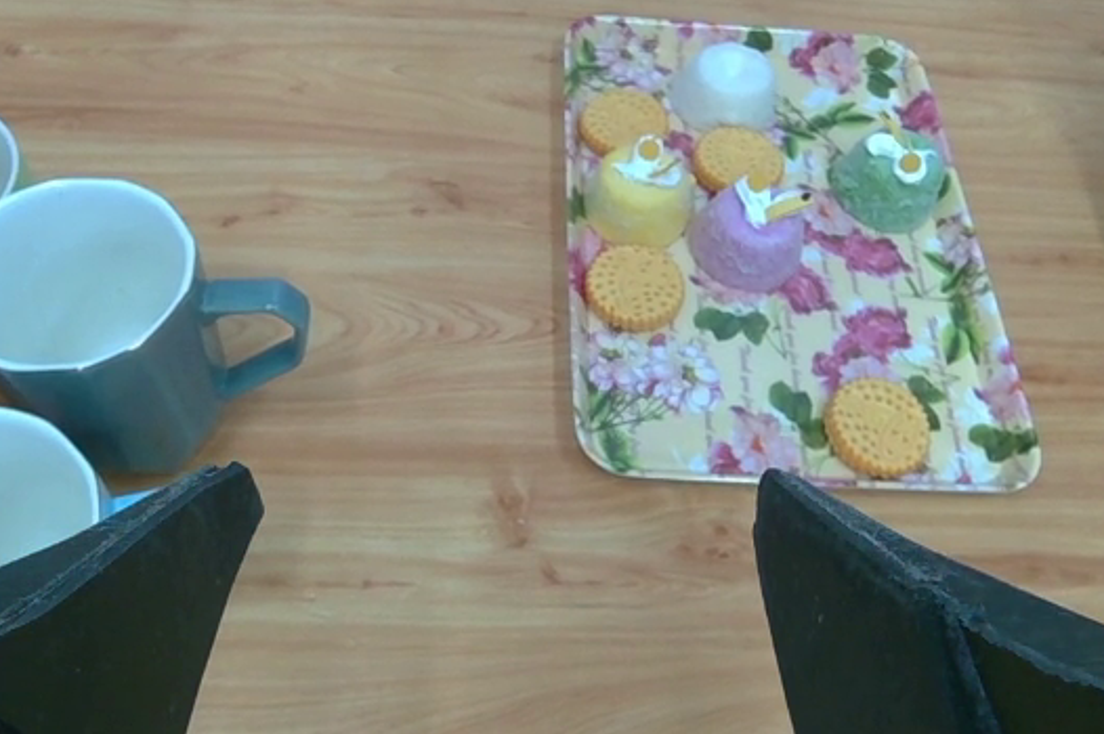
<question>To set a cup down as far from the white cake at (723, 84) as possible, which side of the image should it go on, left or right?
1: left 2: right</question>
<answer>1</answer>
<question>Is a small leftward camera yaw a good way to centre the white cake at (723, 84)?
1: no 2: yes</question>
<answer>1</answer>
